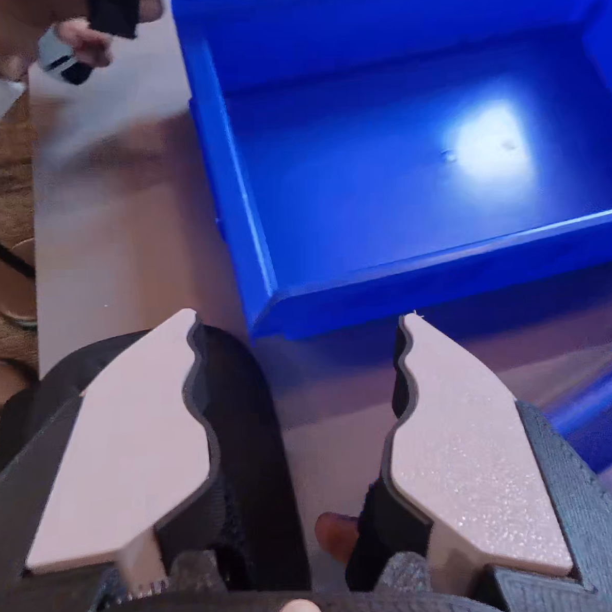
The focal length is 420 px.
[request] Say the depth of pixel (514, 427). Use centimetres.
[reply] 8.3cm
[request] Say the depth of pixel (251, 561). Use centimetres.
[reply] 18.0cm
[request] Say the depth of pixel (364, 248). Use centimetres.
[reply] 25.9cm
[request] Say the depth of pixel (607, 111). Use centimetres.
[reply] 29.9cm
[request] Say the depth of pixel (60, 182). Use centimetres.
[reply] 27.1cm
